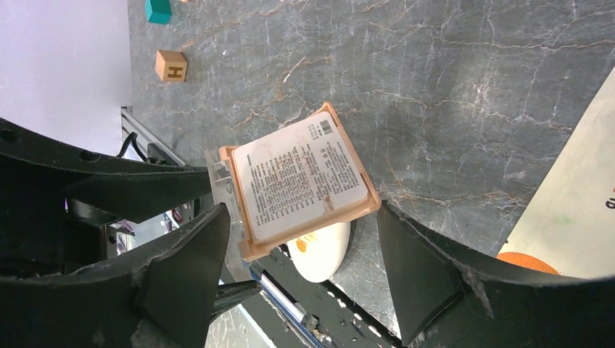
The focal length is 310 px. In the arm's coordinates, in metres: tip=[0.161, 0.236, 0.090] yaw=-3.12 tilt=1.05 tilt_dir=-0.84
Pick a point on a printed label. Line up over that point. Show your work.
Printed label: pixel (297, 172)
Where the gripper would land: (305, 209)
Error right in the picture ≈ -0.013 m
Error up in the picture ≈ 0.016 m
Picture right, in the arm's axes = (cos(yaw), sin(yaw)) = (cos(-3.12), sin(-3.12)) = (-1.000, -0.022)
Picture up, in the arm's axes = (-sin(yaw), cos(yaw)) = (0.022, -1.000)
Move = error right × picture right + error up × picture up = -0.013 × (-1.000, -0.022) + 0.016 × (0.022, -1.000) = (0.013, -0.016) m
New position = tip + move = (0.161, 0.236) + (0.013, -0.016) = (0.174, 0.220) m
Length of the move = √(0.013² + (-0.016)²) = 0.021 m
Lined up already (within 0.02 m)? 0.021 ≥ 0.02, so no
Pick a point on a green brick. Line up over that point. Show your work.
Green brick: pixel (152, 14)
Where the gripper would land: (305, 209)
Error right in the picture ≈ -0.360 m
Error up in the picture ≈ 0.185 m
Picture right, in the arm's axes = (cos(yaw), sin(yaw)) = (cos(-3.12), sin(-3.12)) = (-1.000, -0.022)
Picture up, in the arm's axes = (-sin(yaw), cos(yaw)) = (0.022, -1.000)
Move = error right × picture right + error up × picture up = -0.360 × (-1.000, -0.022) + 0.185 × (0.022, -1.000) = (0.364, -0.177) m
New position = tip + move = (0.161, 0.236) + (0.364, -0.177) = (0.525, 0.059) m
Length of the move = √(0.364² + (-0.177)²) = 0.405 m
Lined up already (within 0.02 m)? 0.405 ≥ 0.02, so no
